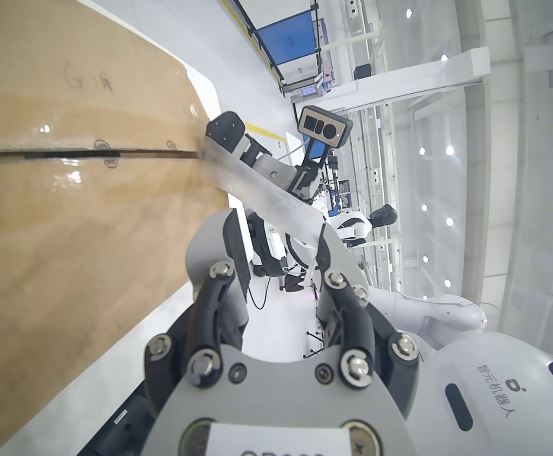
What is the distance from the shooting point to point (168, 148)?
0.181 metres

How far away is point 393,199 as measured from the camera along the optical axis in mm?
5848

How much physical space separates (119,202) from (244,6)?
3.870 metres

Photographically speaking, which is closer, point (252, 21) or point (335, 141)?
point (335, 141)

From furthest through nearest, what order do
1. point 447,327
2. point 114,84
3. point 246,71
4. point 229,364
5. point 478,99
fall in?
point 478,99, point 246,71, point 447,327, point 114,84, point 229,364

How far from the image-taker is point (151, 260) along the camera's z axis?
164 mm

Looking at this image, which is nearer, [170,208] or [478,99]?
[170,208]

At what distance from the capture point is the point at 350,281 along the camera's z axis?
0.089m

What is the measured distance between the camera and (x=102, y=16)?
14.3cm

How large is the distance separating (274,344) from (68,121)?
287.4 cm

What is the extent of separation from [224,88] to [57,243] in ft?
8.768

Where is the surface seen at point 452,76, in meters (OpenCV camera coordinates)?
(3.271, -2.923, 3.626)

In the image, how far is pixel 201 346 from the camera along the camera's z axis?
64mm

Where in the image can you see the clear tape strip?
[263, 194]

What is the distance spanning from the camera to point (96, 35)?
13.6 centimetres

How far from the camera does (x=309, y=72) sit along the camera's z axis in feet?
15.290

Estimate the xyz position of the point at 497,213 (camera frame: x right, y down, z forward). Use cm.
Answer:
(446.3, -30.9, 395.9)

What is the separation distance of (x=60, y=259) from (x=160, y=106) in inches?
6.07
